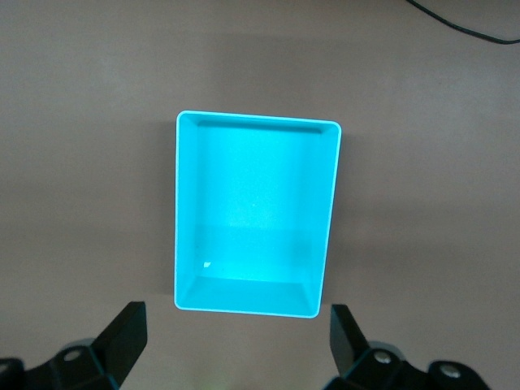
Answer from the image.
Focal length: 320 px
(1) The empty bin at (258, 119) — how much sideways and how much up or down to line up?
Solution: right 0.4 inches / up 5.5 inches
(2) fingertips to the empty bin, forward component along the approach axis only?
Solution: 13.1 inches
